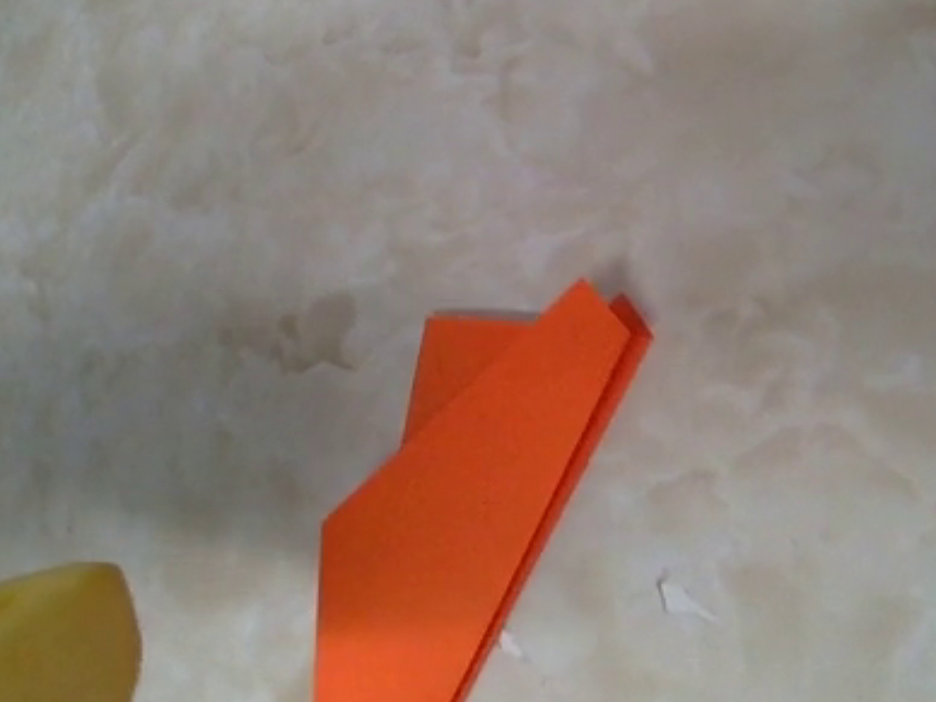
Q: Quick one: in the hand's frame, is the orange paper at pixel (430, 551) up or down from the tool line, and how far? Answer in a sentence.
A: The up/down offset of the orange paper at pixel (430, 551) from the tool axis, in gripper coordinates, is 11 centimeters down.
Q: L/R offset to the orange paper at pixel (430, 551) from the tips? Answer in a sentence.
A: For the fingers to line up with the orange paper, the hand should shift 4 centimeters to the left.
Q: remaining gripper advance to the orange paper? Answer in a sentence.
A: The axial distance from the jaws to the orange paper is 12 centimeters.
